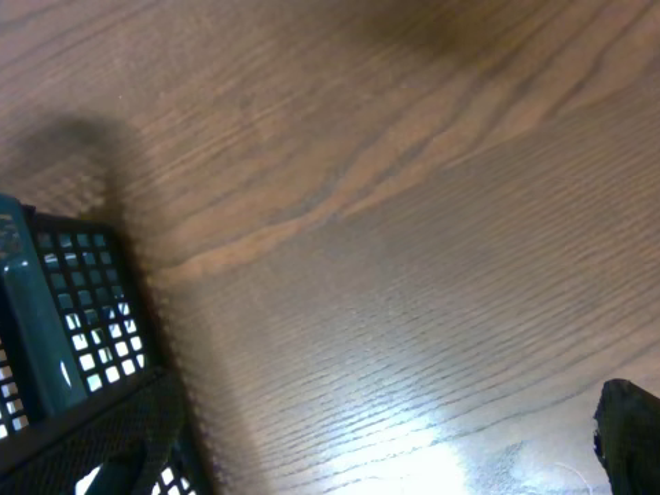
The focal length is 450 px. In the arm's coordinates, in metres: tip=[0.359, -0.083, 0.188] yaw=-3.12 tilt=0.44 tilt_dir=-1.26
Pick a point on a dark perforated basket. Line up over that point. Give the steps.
Dark perforated basket: at (26, 344)
Going straight down, the gripper lands at: (426, 296)
Error right in the image ≈ -0.287 m
Error up in the image ≈ -0.041 m
Image right, in the arm's axes = (cos(yaw), sin(yaw)) = (cos(-3.12), sin(-3.12)) = (-1.000, -0.022)
Image up, in the arm's axes = (-sin(yaw), cos(yaw)) = (0.022, -1.000)
Move = error right × image right + error up × image up = -0.287 × (-1.000, -0.022) + (-0.041) × (0.022, -1.000) = (0.286, 0.047) m
New position = tip + move = (0.359, -0.083) + (0.286, 0.047) = (0.645, -0.036) m
Distance to move = √(0.286² + 0.047²) = 0.290 m
Already lined up (within 0.02 m)? 0.290 ≥ 0.02, so no
